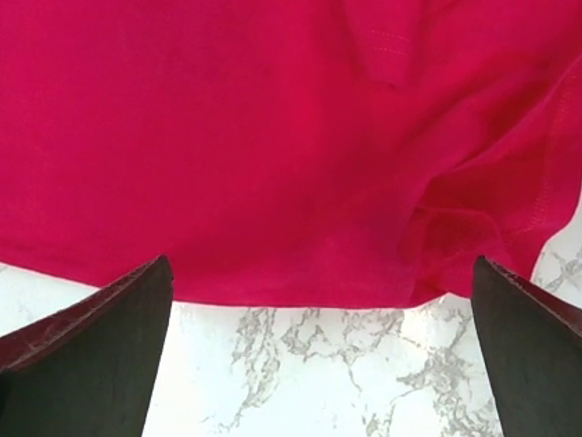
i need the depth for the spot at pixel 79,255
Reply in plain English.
About 27.1 cm.

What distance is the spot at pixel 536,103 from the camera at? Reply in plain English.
Around 24.6 cm.

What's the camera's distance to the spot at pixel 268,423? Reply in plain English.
It's 26.9 cm away.

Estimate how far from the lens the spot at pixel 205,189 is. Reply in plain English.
That's 26.6 cm.

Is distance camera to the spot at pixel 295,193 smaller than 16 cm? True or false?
False

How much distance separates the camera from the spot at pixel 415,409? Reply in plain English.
It's roughly 26.5 cm from the lens.

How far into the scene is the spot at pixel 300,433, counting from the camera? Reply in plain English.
Its depth is about 26.9 cm.

